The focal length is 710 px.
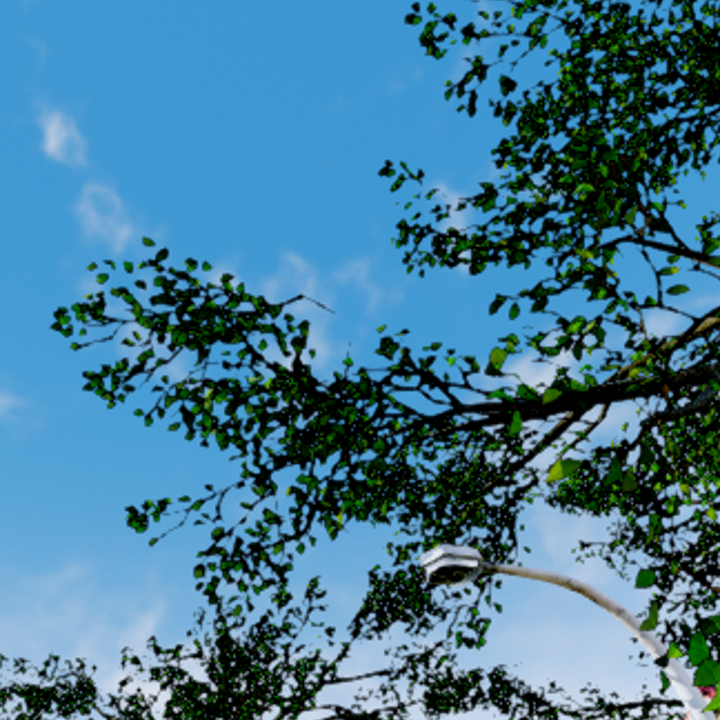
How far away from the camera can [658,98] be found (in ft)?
41.4

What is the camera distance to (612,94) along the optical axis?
431 inches

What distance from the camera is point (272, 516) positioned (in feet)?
30.0

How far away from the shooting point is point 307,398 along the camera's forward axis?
7334 mm

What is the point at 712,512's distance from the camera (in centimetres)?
892

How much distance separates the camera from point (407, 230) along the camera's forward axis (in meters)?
13.2

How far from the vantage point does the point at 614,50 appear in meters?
10.2

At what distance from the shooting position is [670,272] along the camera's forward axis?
243 inches
